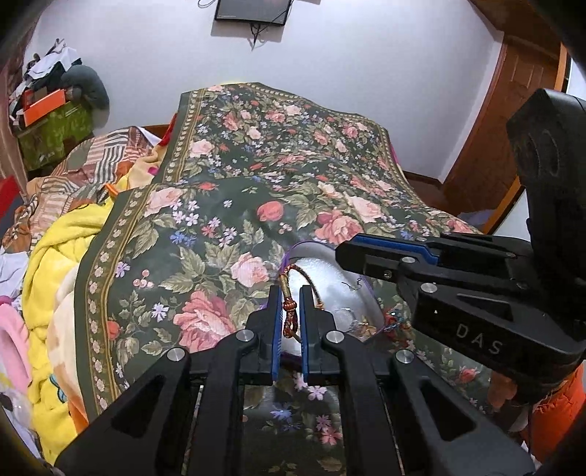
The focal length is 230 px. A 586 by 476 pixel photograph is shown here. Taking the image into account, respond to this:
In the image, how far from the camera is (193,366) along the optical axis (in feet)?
0.206

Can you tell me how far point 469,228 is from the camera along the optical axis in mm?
323

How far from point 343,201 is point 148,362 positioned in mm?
273

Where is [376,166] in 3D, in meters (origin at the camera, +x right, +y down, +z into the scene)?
(0.269, -0.227, 0.680)

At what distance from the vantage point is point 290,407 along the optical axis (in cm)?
12.5

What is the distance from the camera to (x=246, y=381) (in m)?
0.066

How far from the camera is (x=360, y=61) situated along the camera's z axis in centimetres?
111.0

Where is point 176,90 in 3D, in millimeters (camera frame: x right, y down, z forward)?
(-727, -898, 1031)

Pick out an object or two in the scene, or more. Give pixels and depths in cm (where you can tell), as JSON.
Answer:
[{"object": "tray", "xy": [329, 289], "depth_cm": 18.1}, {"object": "red-and-gold braided bangle", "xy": [289, 314]}, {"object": "yellow blanket", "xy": [55, 278]}]

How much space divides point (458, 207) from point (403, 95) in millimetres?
1190

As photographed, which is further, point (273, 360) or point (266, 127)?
point (266, 127)

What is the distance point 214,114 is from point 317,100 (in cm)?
108.8

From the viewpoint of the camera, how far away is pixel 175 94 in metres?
1.050

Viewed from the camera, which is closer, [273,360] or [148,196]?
[273,360]

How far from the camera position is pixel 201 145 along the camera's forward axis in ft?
1.359

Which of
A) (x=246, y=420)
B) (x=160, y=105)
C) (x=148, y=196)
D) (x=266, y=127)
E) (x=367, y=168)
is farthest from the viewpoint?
(x=160, y=105)

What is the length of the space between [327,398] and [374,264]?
11.1 cm

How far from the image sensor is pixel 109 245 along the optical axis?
17.7cm
